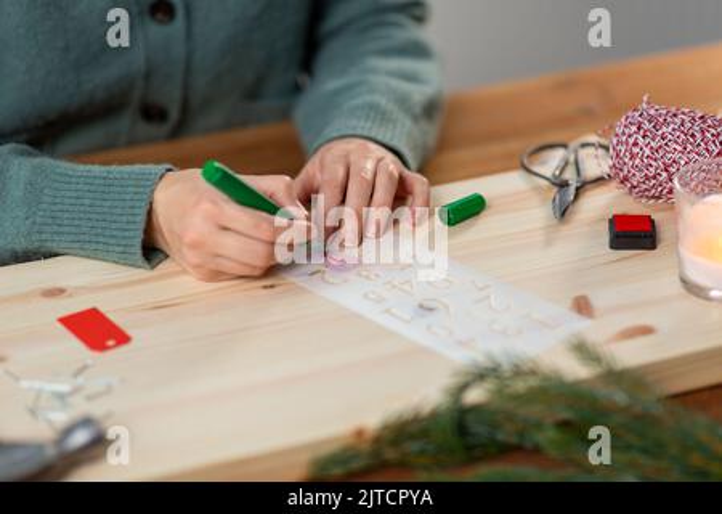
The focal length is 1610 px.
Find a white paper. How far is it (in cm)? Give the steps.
Pixel: (446, 307)
Opposite edges: (283, 272), (578, 330)
Apparent span = √((578 - 283)² + (330 - 272)²) = 301 px
Physical span ≈ 18.4 cm
Depth = focal length · physical span / apparent span = 1610 · 18.4 / 301 = 98.4 cm
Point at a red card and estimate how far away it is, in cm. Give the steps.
Pixel: (95, 330)
Opposite edges: (58, 318), (127, 342)
Apparent span = √((127 - 58)² + (342 - 318)²) = 73 px
Physical span ≈ 4.5 cm
Depth = focal length · physical span / apparent span = 1610 · 4.5 / 73 = 99.2 cm
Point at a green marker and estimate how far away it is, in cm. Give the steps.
Pixel: (239, 190)
Opposite edges: (204, 167), (291, 219)
Apparent span = √((291 - 204)² + (219 - 167)²) = 101 px
Physical span ≈ 6.4 cm
Depth = focal length · physical span / apparent span = 1610 · 6.4 / 101 = 102.0 cm
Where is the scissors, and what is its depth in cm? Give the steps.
Pixel: (560, 171)
Opposite edges: (527, 172), (608, 155)
Apparent span = √((608 - 527)² + (172 - 155)²) = 83 px
Physical span ≈ 6.0 cm
Depth = focal length · physical span / apparent span = 1610 · 6.0 / 83 = 116.4 cm
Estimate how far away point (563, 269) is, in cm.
102.9
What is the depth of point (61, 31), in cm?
128.0
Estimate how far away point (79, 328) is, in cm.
99.5
